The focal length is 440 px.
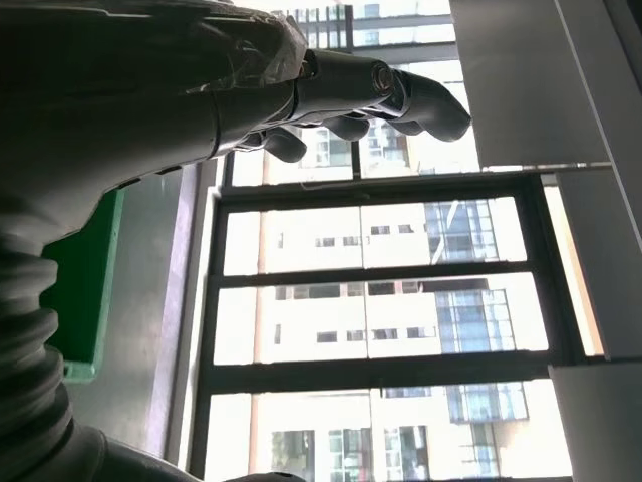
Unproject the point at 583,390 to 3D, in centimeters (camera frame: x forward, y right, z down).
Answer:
(228.5, 144.6, 82.1)

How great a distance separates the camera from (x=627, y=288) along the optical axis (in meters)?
2.459

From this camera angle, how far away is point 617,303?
2.440 m

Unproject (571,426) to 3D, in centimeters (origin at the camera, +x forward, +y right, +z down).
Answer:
(221.9, 133.9, 99.1)

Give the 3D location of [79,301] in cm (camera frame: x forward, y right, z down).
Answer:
(43.4, -23.4, 5.9)

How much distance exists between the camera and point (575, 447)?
7.115ft

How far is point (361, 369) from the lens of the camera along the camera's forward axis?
8.435 feet

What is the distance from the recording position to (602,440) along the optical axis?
215.3 centimetres

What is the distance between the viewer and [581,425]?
2.208m

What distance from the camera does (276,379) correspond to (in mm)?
2606

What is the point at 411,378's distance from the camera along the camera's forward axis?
8.365 feet

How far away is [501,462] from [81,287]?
254.3 centimetres

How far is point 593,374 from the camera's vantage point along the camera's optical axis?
231.3cm
